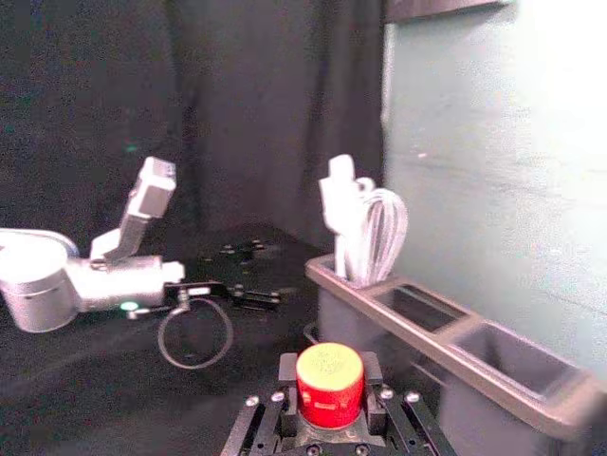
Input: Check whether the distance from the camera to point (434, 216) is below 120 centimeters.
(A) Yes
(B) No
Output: A
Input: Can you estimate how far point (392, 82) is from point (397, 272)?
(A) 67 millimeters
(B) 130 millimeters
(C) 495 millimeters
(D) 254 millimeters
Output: C
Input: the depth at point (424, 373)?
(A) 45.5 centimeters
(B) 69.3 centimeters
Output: A
